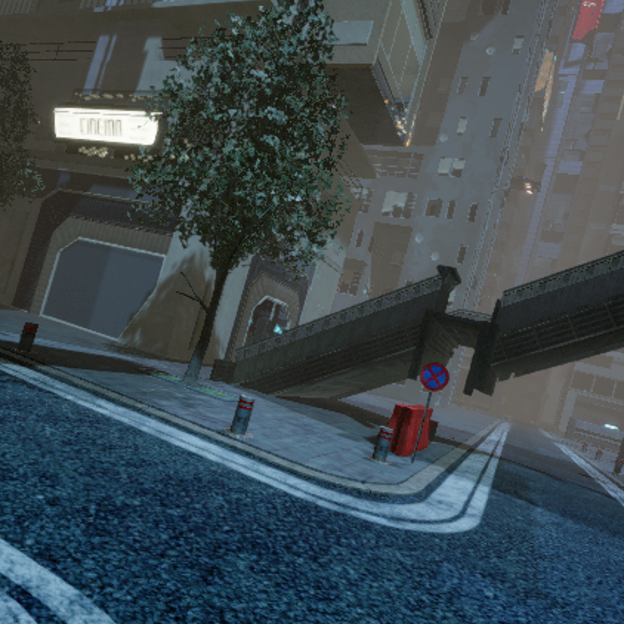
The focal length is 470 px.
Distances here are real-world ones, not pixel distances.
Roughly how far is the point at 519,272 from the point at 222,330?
189ft

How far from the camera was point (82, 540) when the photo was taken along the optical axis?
112 inches

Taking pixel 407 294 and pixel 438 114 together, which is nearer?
pixel 407 294

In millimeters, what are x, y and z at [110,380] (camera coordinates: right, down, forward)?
(-3588, 1249, 8357)

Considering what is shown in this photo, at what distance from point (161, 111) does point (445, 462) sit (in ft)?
46.0

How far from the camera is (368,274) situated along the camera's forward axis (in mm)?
36872

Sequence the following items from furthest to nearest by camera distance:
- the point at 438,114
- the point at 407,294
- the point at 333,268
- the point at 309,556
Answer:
1. the point at 438,114
2. the point at 333,268
3. the point at 407,294
4. the point at 309,556

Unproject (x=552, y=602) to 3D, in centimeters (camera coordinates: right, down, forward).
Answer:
(204, 247, 387)

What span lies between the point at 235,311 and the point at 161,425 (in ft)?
39.0

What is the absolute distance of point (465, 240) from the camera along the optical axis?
3241cm

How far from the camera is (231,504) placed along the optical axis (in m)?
4.12

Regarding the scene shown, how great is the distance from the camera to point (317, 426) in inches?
378

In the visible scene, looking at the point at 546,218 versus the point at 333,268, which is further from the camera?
the point at 546,218

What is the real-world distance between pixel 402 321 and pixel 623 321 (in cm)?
464

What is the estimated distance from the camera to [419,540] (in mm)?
4524

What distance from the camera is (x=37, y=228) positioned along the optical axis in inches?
742

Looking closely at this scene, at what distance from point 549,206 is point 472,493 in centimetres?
6972

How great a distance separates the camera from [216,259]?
9408mm

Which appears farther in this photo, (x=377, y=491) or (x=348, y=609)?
(x=377, y=491)

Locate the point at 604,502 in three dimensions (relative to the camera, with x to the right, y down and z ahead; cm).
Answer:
(655, 429, 1039)

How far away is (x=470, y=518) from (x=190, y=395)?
5.55 meters

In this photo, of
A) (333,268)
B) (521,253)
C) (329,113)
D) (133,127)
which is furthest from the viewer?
(521,253)

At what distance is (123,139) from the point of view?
55.2 feet
